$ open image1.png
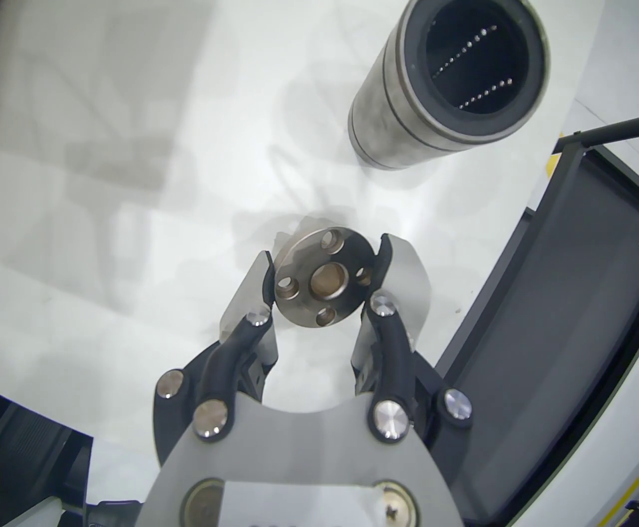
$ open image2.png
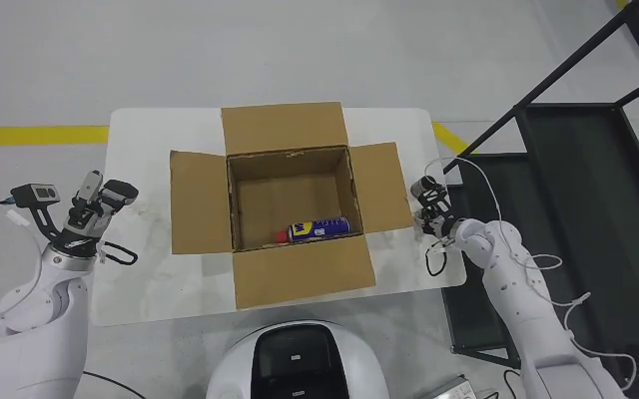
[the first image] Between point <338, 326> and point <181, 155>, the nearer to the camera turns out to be point <181, 155>.
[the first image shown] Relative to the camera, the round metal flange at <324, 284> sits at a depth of 12.0 centimetres.
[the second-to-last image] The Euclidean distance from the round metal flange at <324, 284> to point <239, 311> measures 4.4 centimetres.
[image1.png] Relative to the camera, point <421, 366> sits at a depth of 8.2 centimetres.
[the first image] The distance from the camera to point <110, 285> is 14.5 centimetres.
